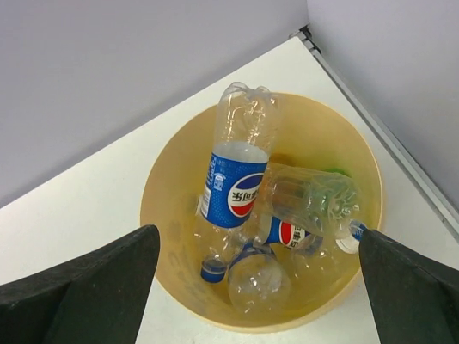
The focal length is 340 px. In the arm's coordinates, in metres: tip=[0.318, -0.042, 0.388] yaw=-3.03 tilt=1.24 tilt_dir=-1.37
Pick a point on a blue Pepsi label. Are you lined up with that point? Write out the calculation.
Blue Pepsi label: at (235, 175)
Where the gripper would land if lowered vertically: (317, 288)
Gap right in the picture ~ -0.061 m
Gap up in the picture ~ 0.094 m
Picture right, in the arm's axes = (cos(yaw), sin(yaw)) = (cos(-3.03), sin(-3.03)) = (-0.994, -0.111)
Picture up, in the arm's axes = (-sin(yaw), cos(yaw)) = (0.111, -0.994)
Move = gap right * picture right + gap up * picture up = -0.061 * (-0.994, -0.111) + 0.094 * (0.111, -0.994) = (0.071, -0.087) m
Target = tip + move = (0.318, -0.042) + (0.071, -0.087) = (0.389, -0.129) m
Length of the move = sqrt(0.071**2 + (-0.087)**2) = 0.112 m
Lined up (within 0.02 m)? 0.112 >= 0.02, so no
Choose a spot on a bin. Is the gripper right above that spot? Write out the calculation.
Bin: at (164, 192)
Where the gripper would land if lowered vertically: (317, 288)
Gap right in the picture ~ -0.151 m
Gap up in the picture ~ 0.092 m
Picture right, in the arm's axes = (cos(yaw), sin(yaw)) = (cos(-3.03), sin(-3.03)) = (-0.994, -0.111)
Picture up, in the arm's axes = (-sin(yaw), cos(yaw)) = (0.111, -0.994)
Move = gap right * picture right + gap up * picture up = -0.151 * (-0.994, -0.111) + 0.092 * (0.111, -0.994) = (0.160, -0.075) m
Target = tip + move = (0.318, -0.042) + (0.160, -0.075) = (0.478, -0.117) m
Length of the move = sqrt(0.160**2 + (-0.075)**2) = 0.177 m
Lined up (within 0.02 m)? 0.177 >= 0.02, so no
